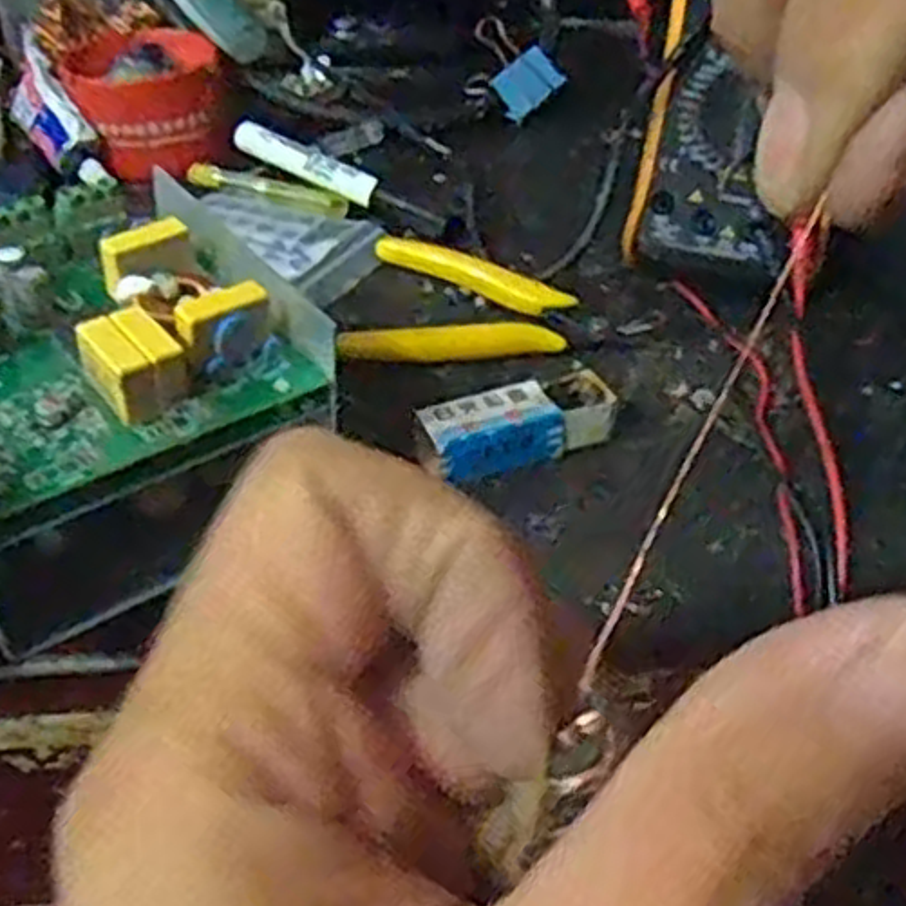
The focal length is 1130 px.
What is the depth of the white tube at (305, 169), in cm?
54.8
